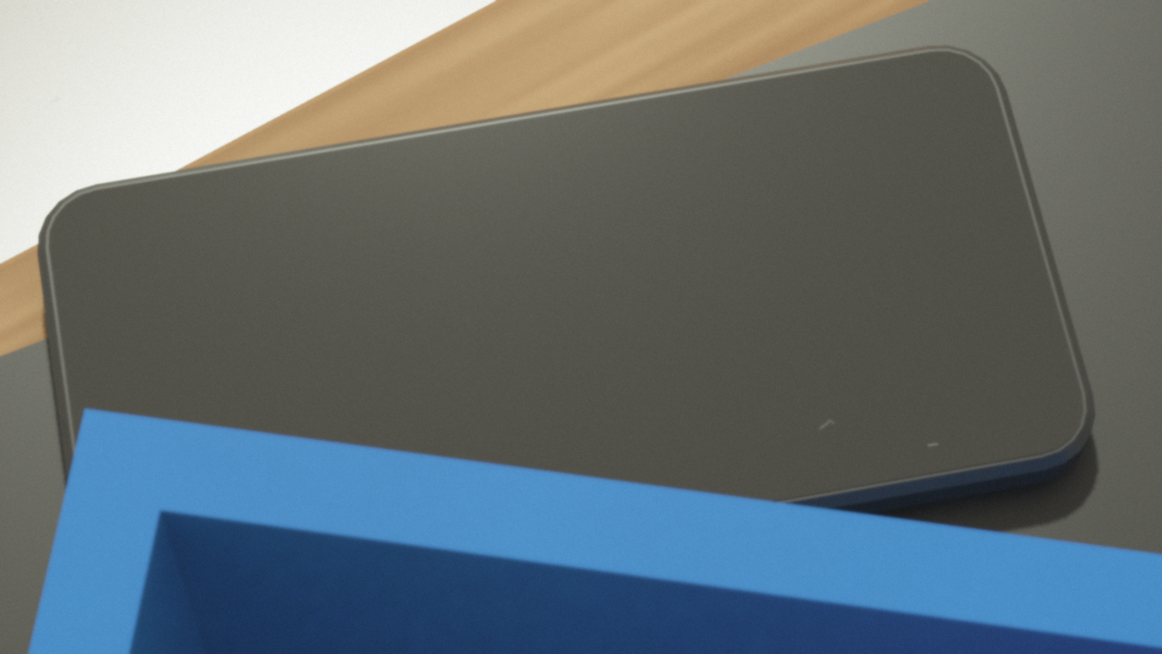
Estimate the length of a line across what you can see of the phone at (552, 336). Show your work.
Physical size ≈ 15.1 cm
Edge pixels: (59, 418), (1052, 253)
Size in pixels = √((1052 − 59)² + (418 − 253)²) = 1007 px
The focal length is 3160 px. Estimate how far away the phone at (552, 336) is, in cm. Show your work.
Depth = focal length × physical size / size in pixels = 3160 × 15.1 / 1007 = 47.4 cm
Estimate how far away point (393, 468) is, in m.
0.341
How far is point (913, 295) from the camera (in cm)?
47.4
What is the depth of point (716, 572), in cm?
33.6
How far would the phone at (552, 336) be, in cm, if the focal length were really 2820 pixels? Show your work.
Depth = focal length × physical size / size in pixels = 2820 × 15.1 / 1007 = 42.3 cm
